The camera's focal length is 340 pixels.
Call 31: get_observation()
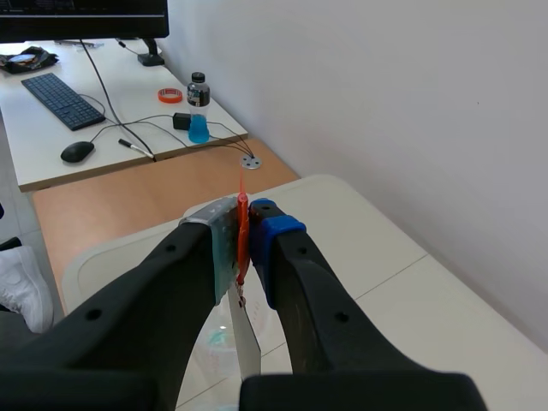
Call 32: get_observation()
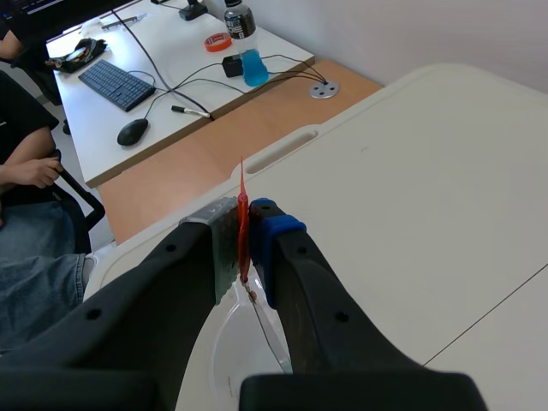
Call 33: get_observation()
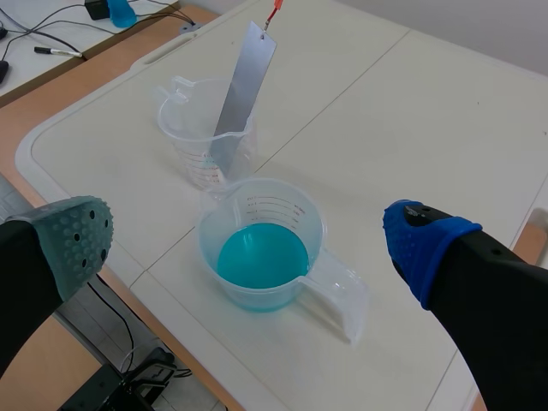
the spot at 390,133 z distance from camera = 16.2 inches.
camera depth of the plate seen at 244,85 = 12.4 inches.
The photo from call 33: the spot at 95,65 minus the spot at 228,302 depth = 22.8 inches.
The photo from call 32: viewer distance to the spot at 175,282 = 3.3 inches.
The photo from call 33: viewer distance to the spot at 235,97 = 12.9 inches.
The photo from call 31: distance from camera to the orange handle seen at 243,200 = 4.8 inches.
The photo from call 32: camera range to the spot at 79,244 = 43.7 inches.
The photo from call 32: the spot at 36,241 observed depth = 38.9 inches.
